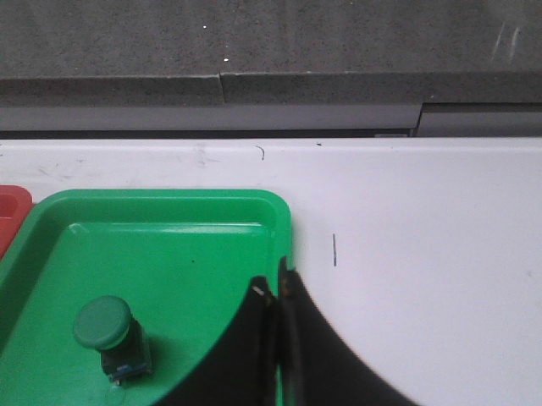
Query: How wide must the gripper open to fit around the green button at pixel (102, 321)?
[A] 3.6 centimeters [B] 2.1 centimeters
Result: [A]
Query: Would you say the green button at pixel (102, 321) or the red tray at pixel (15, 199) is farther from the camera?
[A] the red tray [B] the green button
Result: [A]
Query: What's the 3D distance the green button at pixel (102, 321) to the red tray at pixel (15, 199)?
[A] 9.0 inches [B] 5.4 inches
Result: [A]
